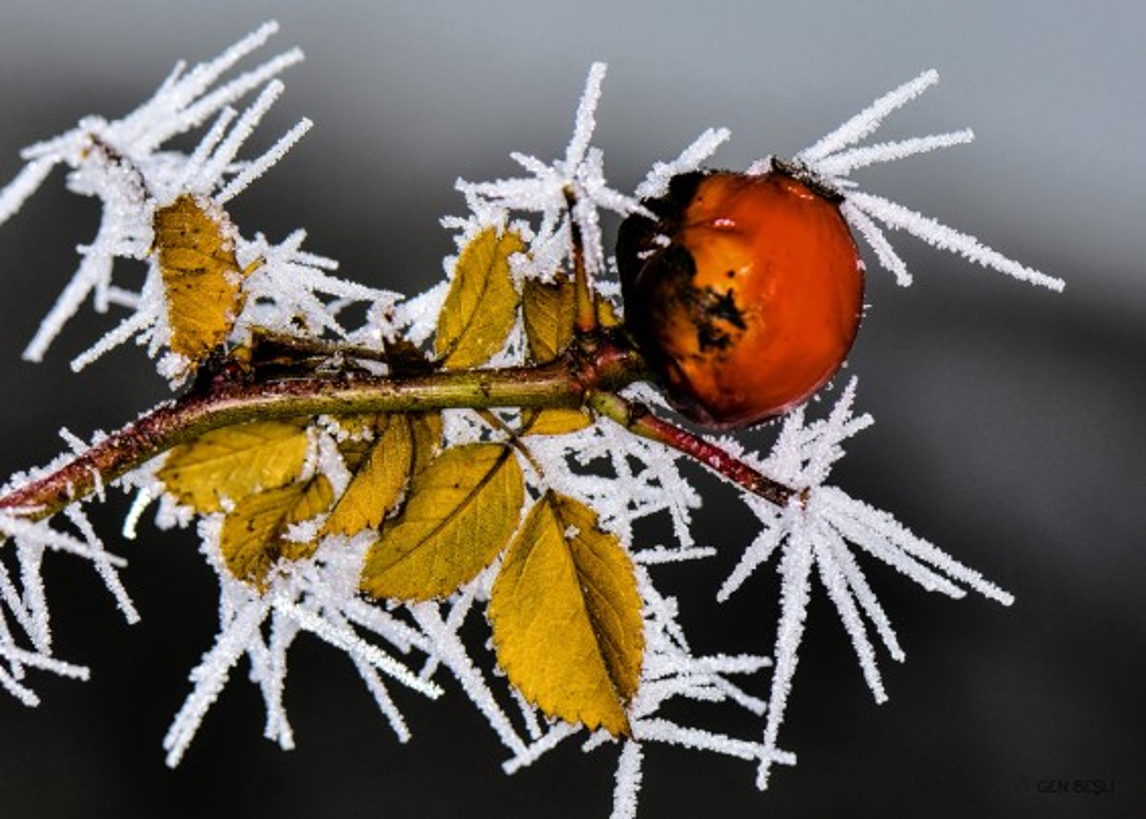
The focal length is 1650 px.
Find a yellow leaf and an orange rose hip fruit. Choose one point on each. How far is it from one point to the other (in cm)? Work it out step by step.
Yellow leaf: at (569, 616), depth ~ 10.4 cm
Orange rose hip fruit: at (740, 293), depth ~ 9.1 cm
Difference in the image plane ~ 2.2 cm
Depth difference = 10.4 - 9.1 = 1.3 cm
Straight-line distance = sqrt(difference in the image plane**2 + depth difference**2) = sqrt(2.2**2 + 1.3**2) = 2.6 cm
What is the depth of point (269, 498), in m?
0.101
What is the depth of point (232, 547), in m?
0.101
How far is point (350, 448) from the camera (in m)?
0.101
